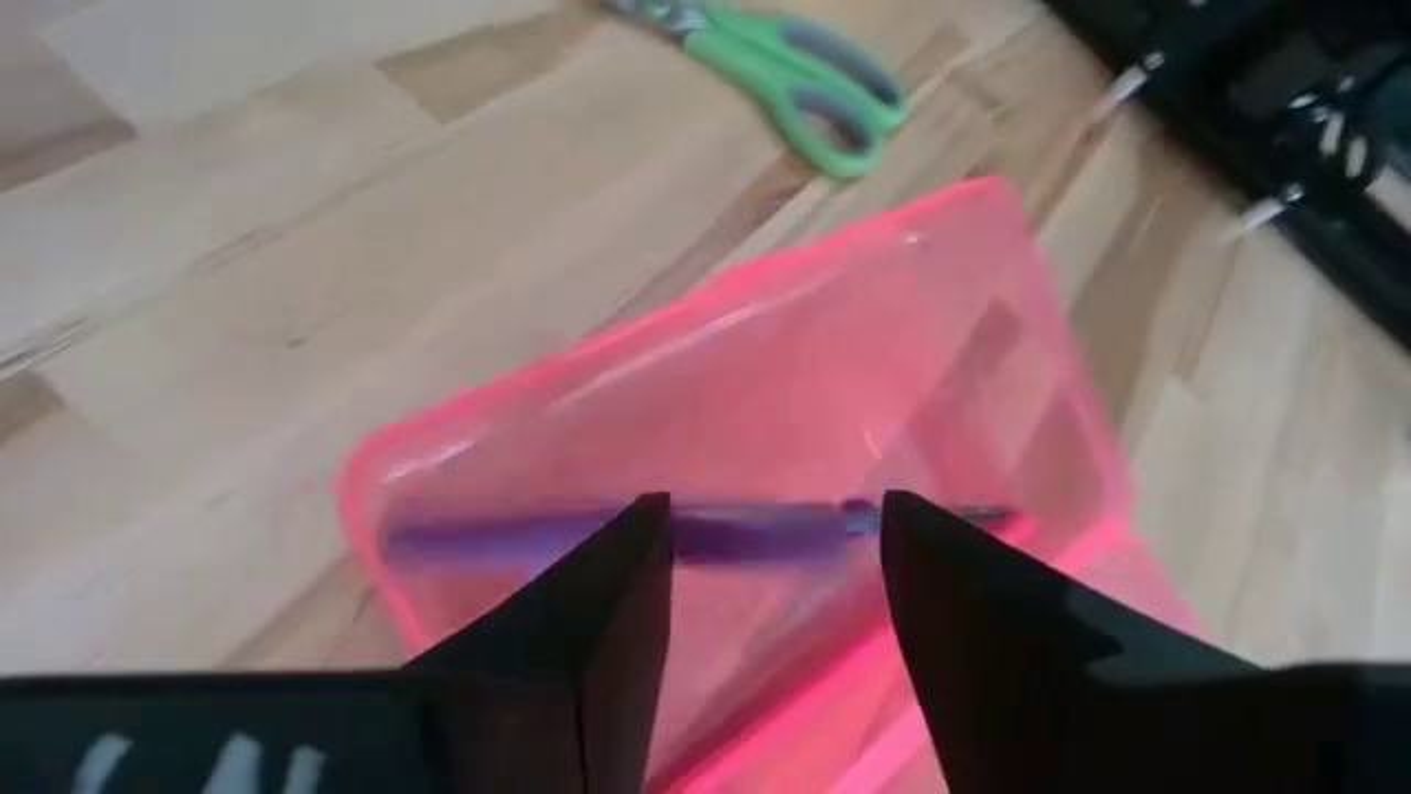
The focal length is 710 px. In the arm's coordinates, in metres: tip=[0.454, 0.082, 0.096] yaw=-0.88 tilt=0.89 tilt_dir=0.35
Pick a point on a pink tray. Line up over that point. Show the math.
Pink tray: pixel (885, 398)
Going straight down, the gripper lands at: (616, 620)
Error right in the picture ≈ 0.093 m
Error up in the picture ≈ 0.083 m
Picture right, in the arm's axes = (cos(yaw), sin(yaw)) = (cos(-0.88), sin(-0.88)) = (0.637, -0.771)
Picture up, in the arm's axes = (-sin(yaw), cos(yaw)) = (0.771, 0.637)
Move = error right × picture right + error up × picture up = 0.093 × (0.637, -0.771) + 0.083 × (0.771, 0.637) = (0.123, -0.019) m
Target = tip + move = (0.454, 0.082) + (0.123, -0.019) = (0.577, 0.063) m
Distance to move = √(0.123² + (-0.019)²) = 0.124 m
Lined up to begin with (within 0.02 m)? 0.124 ≥ 0.02, so no
